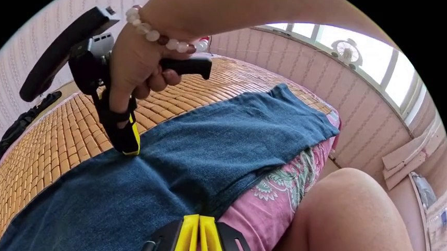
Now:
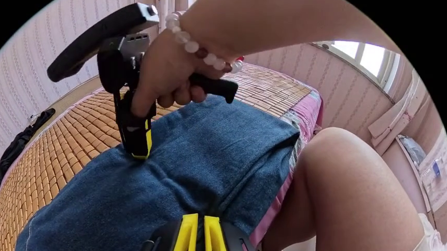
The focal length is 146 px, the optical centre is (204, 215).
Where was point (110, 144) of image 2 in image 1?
[90, 150]
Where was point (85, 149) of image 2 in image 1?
[68, 151]
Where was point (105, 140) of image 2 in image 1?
[87, 144]
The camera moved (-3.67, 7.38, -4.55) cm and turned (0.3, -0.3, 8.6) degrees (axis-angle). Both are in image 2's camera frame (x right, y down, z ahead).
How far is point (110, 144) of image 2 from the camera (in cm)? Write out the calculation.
Same point in image 1: (90, 150)
Lens distortion: too large to triangulate
Depth ≈ 29.9 cm
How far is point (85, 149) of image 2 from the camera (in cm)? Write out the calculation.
Same point in image 1: (68, 151)
Lens distortion: too large to triangulate
Depth ≈ 30.0 cm
